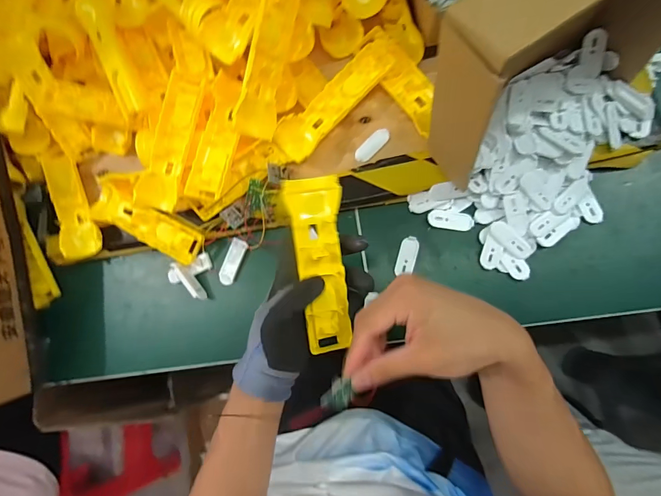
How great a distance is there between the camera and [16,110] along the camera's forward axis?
1.442 feet

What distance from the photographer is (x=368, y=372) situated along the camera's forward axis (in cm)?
28.4

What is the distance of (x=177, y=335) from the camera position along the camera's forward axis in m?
0.45

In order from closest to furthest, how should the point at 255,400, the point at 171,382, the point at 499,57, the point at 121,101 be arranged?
the point at 499,57, the point at 255,400, the point at 121,101, the point at 171,382

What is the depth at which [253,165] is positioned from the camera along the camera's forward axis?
1.390 ft

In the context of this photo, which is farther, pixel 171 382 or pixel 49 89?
pixel 171 382

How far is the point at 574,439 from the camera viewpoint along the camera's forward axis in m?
0.33

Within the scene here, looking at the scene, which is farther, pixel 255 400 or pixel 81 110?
pixel 81 110

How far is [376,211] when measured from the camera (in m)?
0.43

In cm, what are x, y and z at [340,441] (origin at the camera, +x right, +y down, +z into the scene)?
(1.1, 23.5, 44.2)

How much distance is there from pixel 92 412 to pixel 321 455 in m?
0.49

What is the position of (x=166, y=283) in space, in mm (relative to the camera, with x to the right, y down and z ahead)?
(-214, 46, 454)

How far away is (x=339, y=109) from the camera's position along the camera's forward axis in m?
0.42

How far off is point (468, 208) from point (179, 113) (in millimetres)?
356

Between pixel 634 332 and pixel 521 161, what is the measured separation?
94.8cm

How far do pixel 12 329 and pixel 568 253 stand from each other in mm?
637

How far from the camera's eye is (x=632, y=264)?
0.39 metres

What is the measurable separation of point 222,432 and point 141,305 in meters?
0.21

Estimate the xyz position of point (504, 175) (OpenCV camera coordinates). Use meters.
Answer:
(0.185, -0.078, 0.387)

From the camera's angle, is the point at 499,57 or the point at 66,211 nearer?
the point at 499,57

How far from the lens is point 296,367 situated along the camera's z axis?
0.35 meters

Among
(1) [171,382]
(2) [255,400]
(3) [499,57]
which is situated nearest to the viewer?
(3) [499,57]

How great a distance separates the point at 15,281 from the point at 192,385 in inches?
12.29
